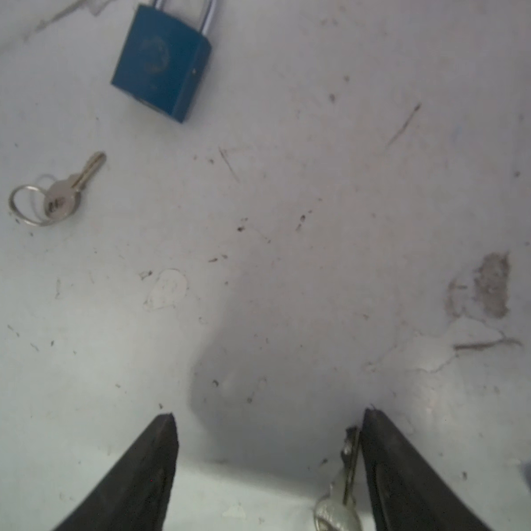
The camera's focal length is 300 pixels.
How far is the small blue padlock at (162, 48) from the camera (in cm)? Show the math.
Physical size ≈ 2.5 cm
Opposite edges: (127, 36), (206, 64)
Size in pixels = √((206 - 127)² + (64 - 36)²) = 84 px
Distance = focal length · physical size / size in pixels = 300 · 2.5 / 84 = 8.9 cm
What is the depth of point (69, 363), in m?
0.118
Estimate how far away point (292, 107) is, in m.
0.094
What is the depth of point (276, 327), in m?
0.101
